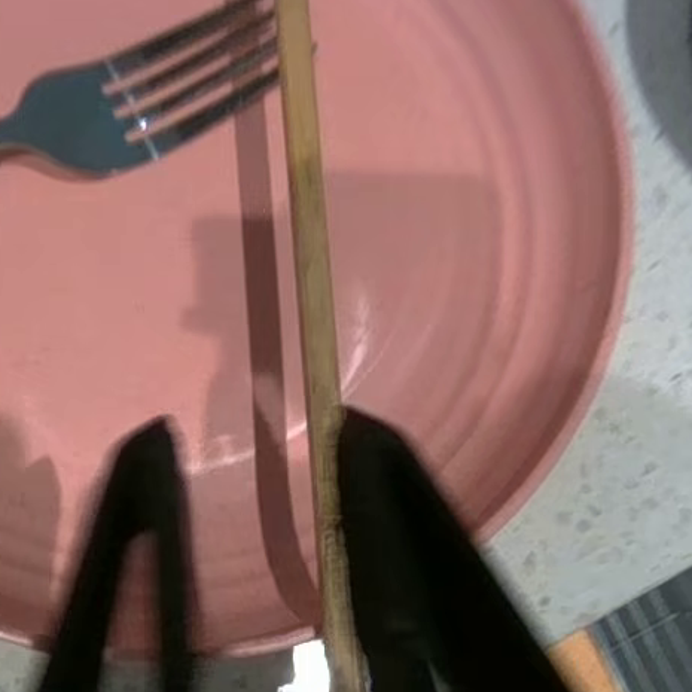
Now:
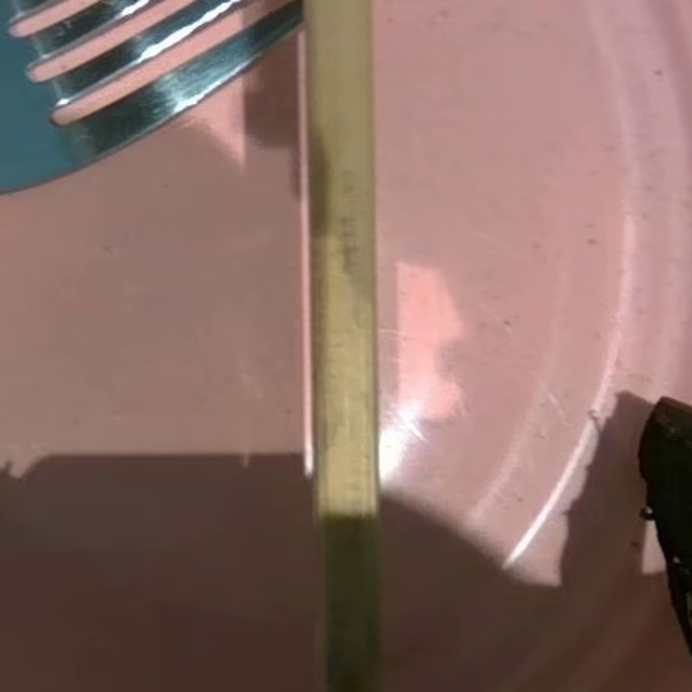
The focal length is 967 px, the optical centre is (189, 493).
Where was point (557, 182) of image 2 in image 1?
[414, 183]
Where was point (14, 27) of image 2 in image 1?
[109, 87]
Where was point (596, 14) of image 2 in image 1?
[428, 93]
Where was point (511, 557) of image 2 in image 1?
[403, 390]
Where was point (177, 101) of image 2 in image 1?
[196, 135]
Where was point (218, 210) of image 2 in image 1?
[220, 198]
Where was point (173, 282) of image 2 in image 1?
[195, 238]
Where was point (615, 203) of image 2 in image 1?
[447, 193]
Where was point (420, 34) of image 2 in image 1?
[332, 104]
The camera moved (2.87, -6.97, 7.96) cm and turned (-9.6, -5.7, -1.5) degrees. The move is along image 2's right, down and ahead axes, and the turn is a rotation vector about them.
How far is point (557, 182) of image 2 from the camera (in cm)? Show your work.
Match in image 1: (414, 183)
Lens distortion: small
Without the rotation = (414, 183) rotated by (9.6, 5.7, 1.5) degrees = (550, -13)
Shift in y = -13 − 182 = -195 px
Pixels from centre = -13 − 493 = -506 px
Depth = (focal length × move down − pixels from centre × move ahead) ÷ shift = (967 × (-6.97) − (-506) × 7.96) ÷ (-195) = (-6739.99 − (-4027.76)) ÷ (-195) = -2712.23 ÷ (-195) = 13.9 cm
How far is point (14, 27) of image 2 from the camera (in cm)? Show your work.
Match in image 1: (109, 87)
Lens distortion: small
Without the rotation = (109, 87) rotated by (9.6, 5.7, 1.5) degrees = (217, -119)
Shift in x = 217 − 14 = 203 px
Pixels from centre = 217 − 189 = 28 px
Depth = (focal length × move right − pixels from centre × move ahead) ÷ shift = (967 × 2.87 − 28 × 7.96) ÷ 203 = (2775.29 − 222.88) ÷ 203 = 2552.41 ÷ 203 = 12.6 cm
